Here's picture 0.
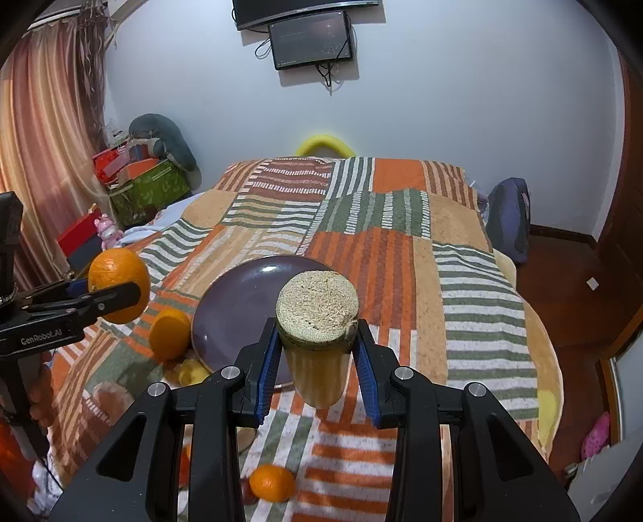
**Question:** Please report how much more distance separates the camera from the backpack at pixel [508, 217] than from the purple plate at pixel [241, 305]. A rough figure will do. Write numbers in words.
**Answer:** sixty-four centimetres

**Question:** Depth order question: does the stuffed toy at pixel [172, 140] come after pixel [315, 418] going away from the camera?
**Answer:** yep

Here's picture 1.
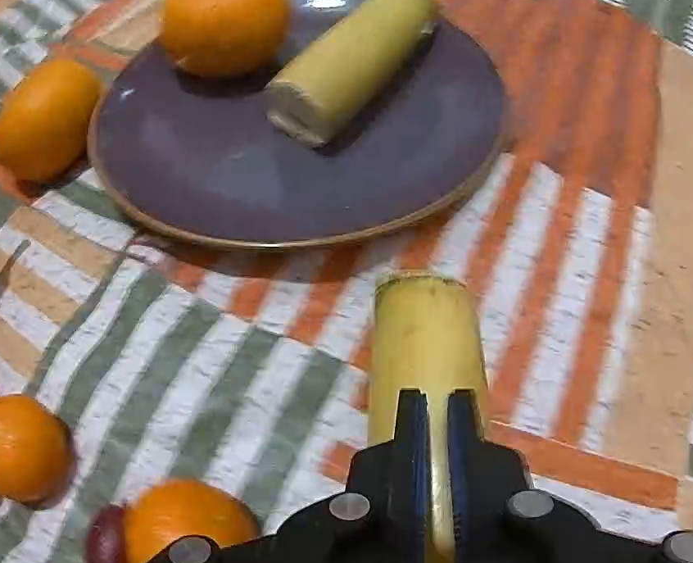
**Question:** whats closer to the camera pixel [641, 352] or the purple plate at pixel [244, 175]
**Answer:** pixel [641, 352]

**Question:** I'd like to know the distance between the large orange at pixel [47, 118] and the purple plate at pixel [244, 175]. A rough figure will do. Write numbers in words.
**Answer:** ten centimetres

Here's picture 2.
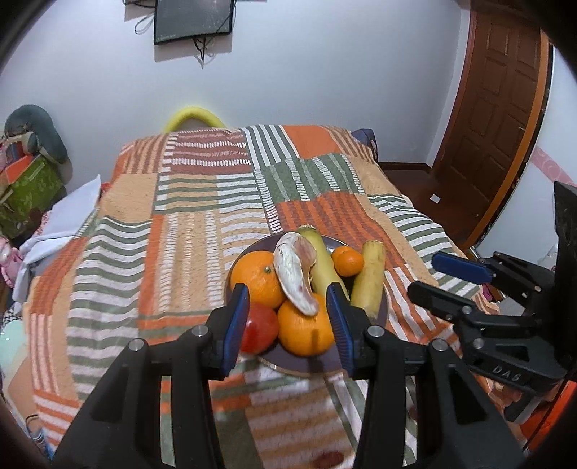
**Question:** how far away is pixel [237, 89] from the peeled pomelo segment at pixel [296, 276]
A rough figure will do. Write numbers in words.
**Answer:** one hundred twenty-one centimetres

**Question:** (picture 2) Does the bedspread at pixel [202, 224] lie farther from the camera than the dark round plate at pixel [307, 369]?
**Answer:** yep

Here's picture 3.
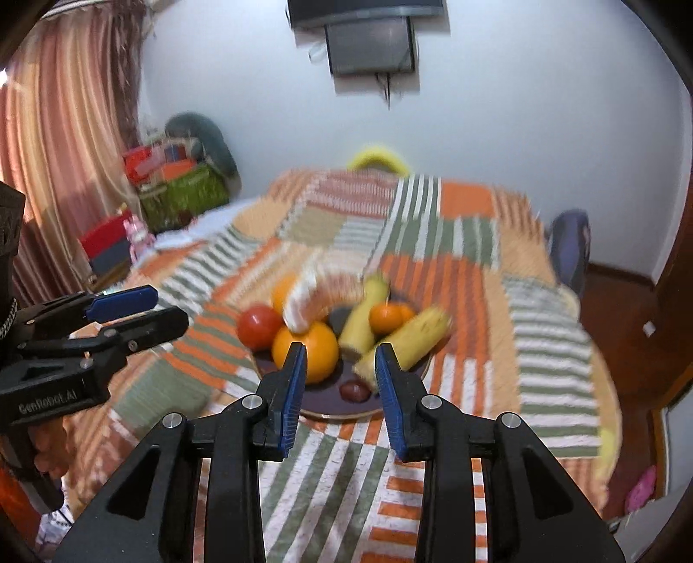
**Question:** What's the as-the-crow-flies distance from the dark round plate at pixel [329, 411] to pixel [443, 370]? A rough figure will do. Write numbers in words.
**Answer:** twelve centimetres

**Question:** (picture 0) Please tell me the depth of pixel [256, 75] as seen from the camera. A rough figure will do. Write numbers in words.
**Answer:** one hundred four centimetres

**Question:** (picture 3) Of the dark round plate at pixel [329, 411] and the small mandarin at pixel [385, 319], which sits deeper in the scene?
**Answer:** the small mandarin

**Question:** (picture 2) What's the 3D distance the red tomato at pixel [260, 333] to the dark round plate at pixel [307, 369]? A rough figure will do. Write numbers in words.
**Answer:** six centimetres

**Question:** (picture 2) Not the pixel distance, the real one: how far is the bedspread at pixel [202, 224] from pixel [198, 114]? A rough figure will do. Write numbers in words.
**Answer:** ninety-nine centimetres

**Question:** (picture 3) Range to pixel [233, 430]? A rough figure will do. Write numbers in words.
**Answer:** six centimetres

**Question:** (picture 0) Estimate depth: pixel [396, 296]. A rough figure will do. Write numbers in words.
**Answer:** twenty-nine centimetres

